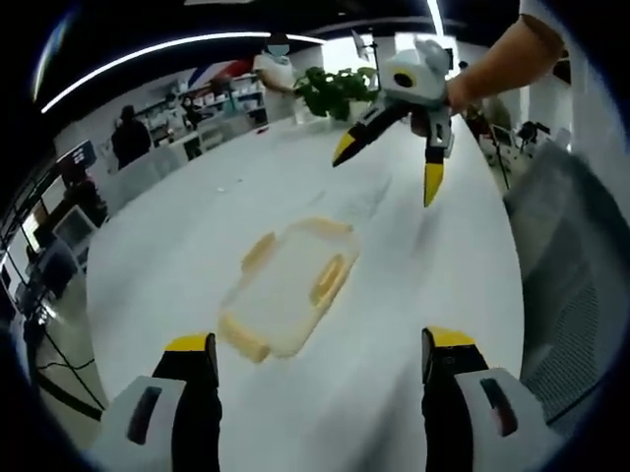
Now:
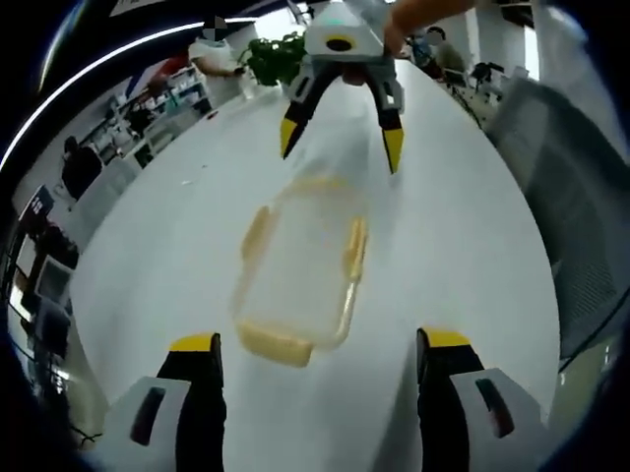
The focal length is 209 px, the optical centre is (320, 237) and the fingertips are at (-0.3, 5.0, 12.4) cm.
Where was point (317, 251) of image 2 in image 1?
[300, 279]
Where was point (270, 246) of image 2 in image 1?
[267, 265]
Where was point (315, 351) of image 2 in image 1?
[271, 354]
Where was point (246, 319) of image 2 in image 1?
[229, 314]
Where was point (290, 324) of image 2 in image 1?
[259, 328]
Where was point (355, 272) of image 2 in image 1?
[322, 304]
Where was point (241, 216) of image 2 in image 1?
[254, 234]
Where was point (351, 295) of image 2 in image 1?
[314, 322]
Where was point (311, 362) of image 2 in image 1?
[266, 362]
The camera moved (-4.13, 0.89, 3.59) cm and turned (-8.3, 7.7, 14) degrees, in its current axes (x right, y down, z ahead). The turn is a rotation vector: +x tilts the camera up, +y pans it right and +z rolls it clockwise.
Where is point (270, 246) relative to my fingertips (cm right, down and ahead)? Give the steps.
In image 1: (267, 265)
Lens distortion: small
Without the rotation = (267, 265) rotated by (8.3, -7.7, -14) degrees = (242, 251)
Disparity in x = 242 - 270 = -28 px
Pixels from centre = 242 - 320 = -78 px
Depth = (focal length * move right - pixels from centre * move ahead) / disparity = (209 * (-4.13) - (-78) * 3.59) / (-28) = (-863.17 - (-280.02)) / (-28) = -583.15 / (-28) = 20.8 cm
Right of the camera = (x - centre x) * depth / focal length = (270 - 320) * 20.8 / 209 = -5.0 cm
Down from the camera = (y - centre y) * depth / focal length = (246 - 237) * 20.8 / 209 = 0.9 cm
Offset = (right, down, depth) - fingertips = (-5.0, 0.9, 20.8) - (-0.3, 5.0, 12.4) = (-4.7, -4.1, 8.4) cm
Between the fingers? no
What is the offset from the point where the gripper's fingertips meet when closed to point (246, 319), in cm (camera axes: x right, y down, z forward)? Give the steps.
In image 1: (229, 314)
Lens distortion: too large to triangulate
Estimated depth: about 16.8 cm
Right of the camera: about -6.6 cm
Down from the camera: about 7.3 cm
Offset = (right, down, depth) - fingertips = (-6.6, 7.3, 16.8) - (-0.3, 5.0, 12.4) = (-6.3, 2.3, 4.4) cm
Between the fingers? no
